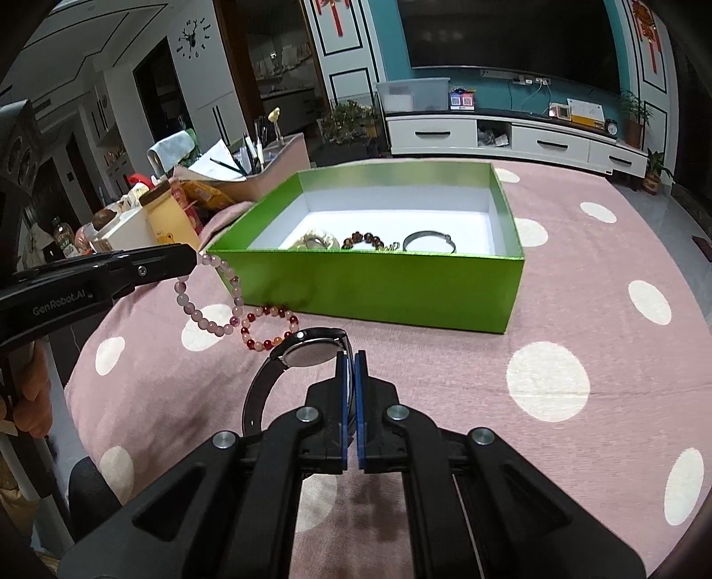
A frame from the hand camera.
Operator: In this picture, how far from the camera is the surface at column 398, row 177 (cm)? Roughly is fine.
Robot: 33 cm
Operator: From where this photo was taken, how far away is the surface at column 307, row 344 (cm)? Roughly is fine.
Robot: 12 cm
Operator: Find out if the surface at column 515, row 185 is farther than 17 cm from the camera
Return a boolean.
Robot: true
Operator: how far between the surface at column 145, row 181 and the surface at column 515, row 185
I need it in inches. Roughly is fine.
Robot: 25 in
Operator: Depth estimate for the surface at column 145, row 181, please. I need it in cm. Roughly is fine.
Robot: 34 cm
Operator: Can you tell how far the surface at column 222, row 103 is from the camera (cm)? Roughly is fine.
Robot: 206 cm
